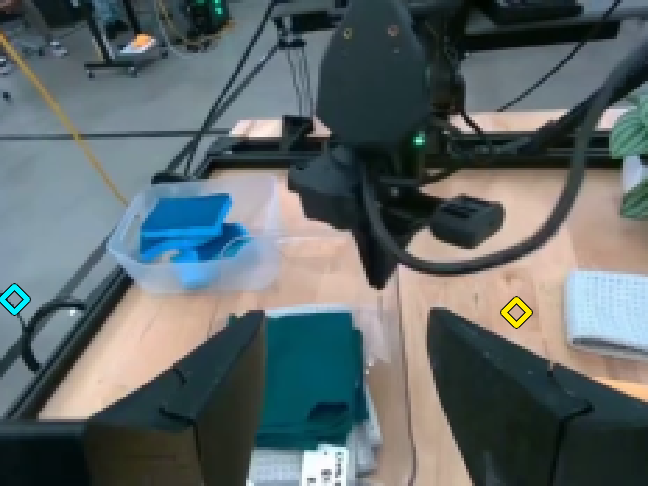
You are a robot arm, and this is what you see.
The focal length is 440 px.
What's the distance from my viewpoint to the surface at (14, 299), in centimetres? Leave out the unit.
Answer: 185.7
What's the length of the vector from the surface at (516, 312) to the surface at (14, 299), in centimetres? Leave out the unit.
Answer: 211.2
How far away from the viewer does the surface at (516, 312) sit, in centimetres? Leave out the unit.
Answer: 45.5
